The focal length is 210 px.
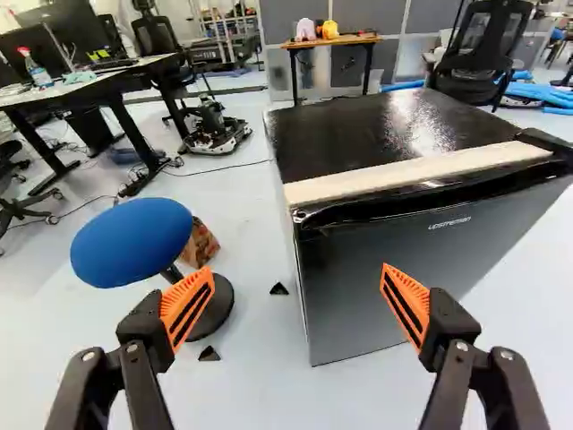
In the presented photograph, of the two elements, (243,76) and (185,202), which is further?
(243,76)

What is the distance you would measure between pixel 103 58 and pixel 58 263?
1434mm

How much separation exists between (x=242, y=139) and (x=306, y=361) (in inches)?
84.88

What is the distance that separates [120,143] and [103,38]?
1455mm

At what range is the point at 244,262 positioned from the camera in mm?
1183

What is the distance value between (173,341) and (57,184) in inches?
117.20

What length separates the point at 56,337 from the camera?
961mm

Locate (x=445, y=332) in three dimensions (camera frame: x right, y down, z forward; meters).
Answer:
(0.078, 0.057, 0.110)

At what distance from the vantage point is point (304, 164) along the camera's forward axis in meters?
0.353

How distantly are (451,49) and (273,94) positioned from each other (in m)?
2.318

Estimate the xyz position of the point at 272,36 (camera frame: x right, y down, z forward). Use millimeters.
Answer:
(-282, -2284, 2599)

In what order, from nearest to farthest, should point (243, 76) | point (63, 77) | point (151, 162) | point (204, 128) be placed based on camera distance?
point (63, 77), point (151, 162), point (204, 128), point (243, 76)

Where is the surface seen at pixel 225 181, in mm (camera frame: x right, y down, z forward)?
(-583, -344, 1775)

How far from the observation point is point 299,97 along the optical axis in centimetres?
306.9

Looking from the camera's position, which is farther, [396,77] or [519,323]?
[396,77]

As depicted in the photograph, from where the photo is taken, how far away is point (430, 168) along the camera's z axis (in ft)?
1.035

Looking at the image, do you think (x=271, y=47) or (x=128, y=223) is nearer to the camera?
(x=128, y=223)

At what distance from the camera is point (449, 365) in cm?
9.5

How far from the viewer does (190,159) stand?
82.78 inches

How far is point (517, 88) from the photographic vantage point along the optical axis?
7.507 feet

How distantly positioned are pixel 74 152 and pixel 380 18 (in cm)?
394.6

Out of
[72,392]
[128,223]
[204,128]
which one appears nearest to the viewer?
[72,392]

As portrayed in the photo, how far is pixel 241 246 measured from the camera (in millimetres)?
1260
